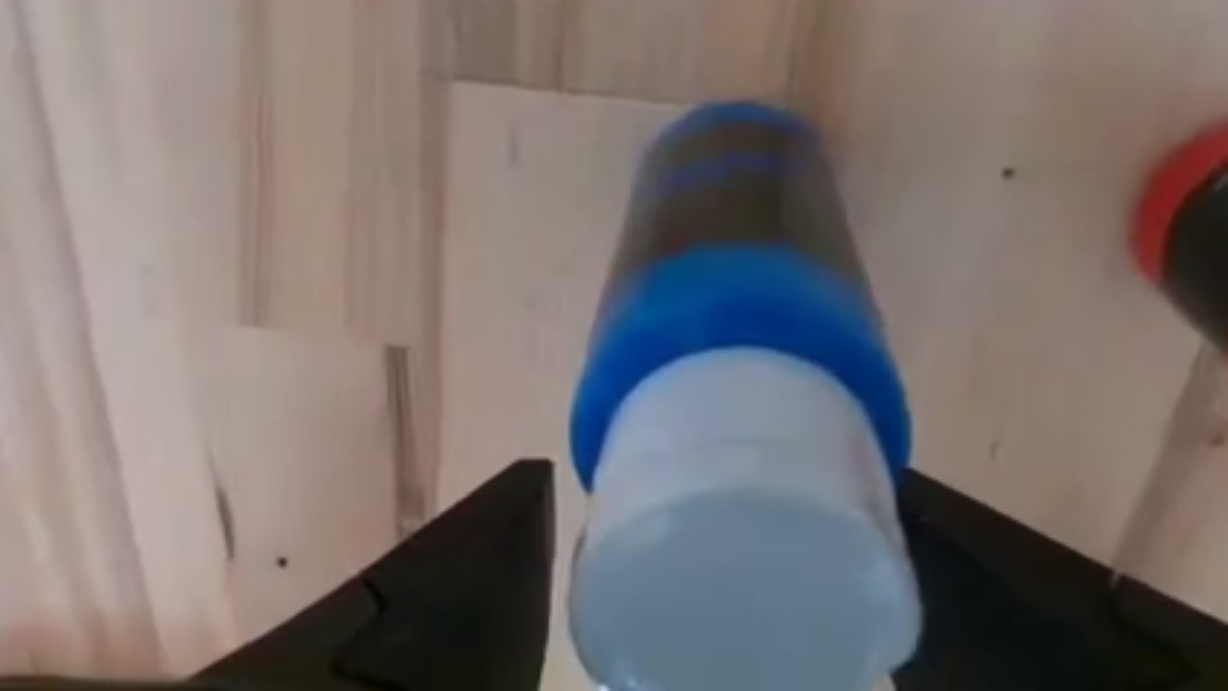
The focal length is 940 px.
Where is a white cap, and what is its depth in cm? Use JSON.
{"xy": [744, 608], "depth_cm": 6.8}
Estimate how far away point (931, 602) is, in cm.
8.5
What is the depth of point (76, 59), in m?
0.156
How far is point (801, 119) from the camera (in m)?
0.150
